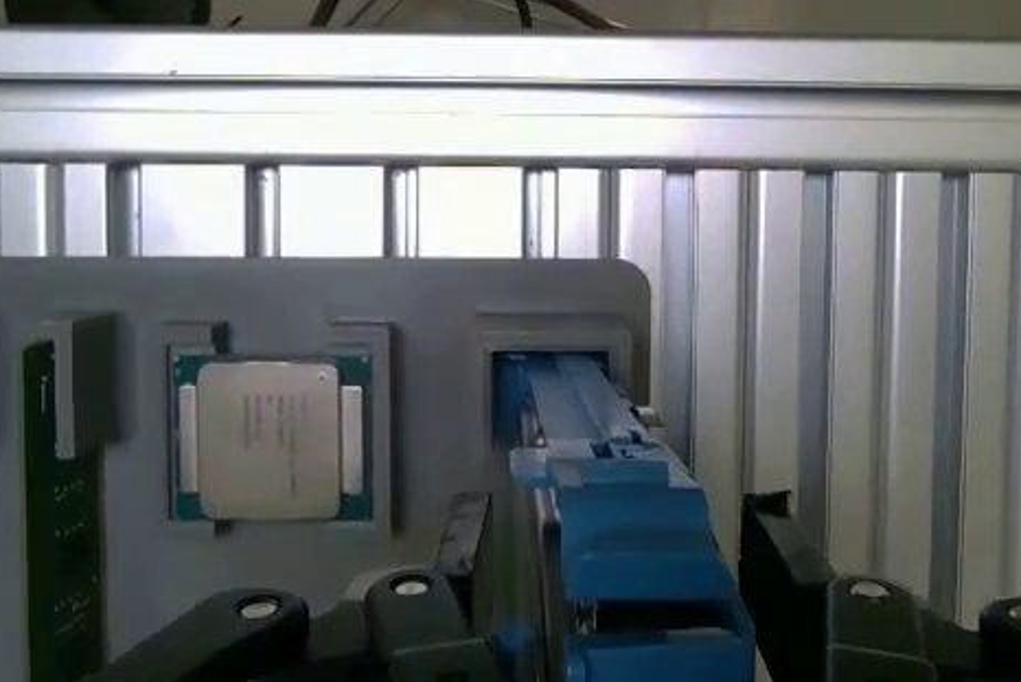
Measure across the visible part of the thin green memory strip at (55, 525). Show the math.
Physical size ≈ 2.1 cm
Edges: (24, 526), (101, 524)
Size in the image = √((101 - 24)² + (526 - 524)²) = 77 px
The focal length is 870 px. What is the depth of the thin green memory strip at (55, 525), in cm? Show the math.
Distance from the camera = focal length · physical size / size in the image = 870 · 2.1 / 77 = 23.7 cm
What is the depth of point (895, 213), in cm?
25.4
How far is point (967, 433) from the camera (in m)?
0.254
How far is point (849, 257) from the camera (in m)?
0.253
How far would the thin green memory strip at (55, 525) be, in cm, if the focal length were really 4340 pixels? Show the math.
Distance from the camera = focal length · physical size / size in the image = 4340 · 2.1 / 77 = 118.4 cm
